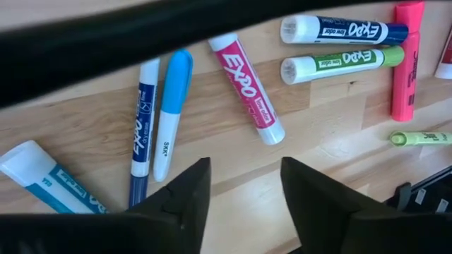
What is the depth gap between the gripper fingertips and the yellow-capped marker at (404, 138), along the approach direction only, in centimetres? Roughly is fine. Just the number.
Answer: 14
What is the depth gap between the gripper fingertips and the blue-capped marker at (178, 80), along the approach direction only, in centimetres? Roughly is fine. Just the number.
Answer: 4
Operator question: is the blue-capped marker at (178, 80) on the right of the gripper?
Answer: no
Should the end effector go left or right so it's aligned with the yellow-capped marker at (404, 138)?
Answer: right
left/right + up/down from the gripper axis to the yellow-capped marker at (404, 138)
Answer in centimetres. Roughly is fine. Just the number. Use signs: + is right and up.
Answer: [19, -4]
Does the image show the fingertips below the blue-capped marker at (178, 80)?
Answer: yes
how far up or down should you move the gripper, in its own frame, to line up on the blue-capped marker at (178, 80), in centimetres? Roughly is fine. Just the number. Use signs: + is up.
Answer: 4
